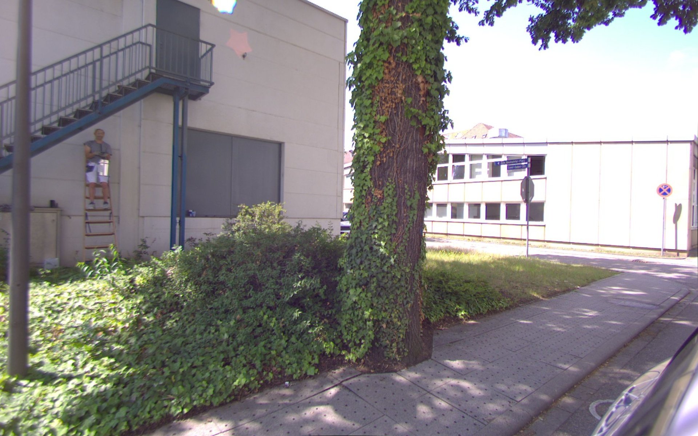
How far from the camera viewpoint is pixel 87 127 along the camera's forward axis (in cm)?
795

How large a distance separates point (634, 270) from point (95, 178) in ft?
48.1

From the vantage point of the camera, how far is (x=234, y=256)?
12.9 feet

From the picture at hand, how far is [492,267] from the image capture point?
8.95 m

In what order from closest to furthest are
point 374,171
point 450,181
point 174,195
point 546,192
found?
point 374,171, point 174,195, point 546,192, point 450,181

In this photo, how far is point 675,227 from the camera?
1545 centimetres

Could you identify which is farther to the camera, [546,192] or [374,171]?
[546,192]

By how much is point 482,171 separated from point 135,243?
789 inches

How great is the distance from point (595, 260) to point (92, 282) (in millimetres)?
14998

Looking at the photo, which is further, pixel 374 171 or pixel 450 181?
pixel 450 181

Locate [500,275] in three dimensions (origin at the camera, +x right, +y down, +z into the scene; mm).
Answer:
(3379, 1292, 7801)

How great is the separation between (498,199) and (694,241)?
906 centimetres

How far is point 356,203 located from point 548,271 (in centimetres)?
753

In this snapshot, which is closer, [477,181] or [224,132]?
[224,132]

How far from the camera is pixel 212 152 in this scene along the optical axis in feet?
32.4

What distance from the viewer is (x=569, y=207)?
18.6m

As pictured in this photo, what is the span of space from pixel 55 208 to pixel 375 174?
744 cm

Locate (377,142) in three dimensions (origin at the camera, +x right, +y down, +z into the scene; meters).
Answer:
(0.34, -0.69, 3.61)

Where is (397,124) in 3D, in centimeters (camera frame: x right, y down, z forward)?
(53, -86, 361)

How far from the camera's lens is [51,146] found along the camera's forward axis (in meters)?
7.55

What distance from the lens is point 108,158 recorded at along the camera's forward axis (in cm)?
794

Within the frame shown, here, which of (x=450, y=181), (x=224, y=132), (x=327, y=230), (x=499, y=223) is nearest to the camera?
(x=327, y=230)

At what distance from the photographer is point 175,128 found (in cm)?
928
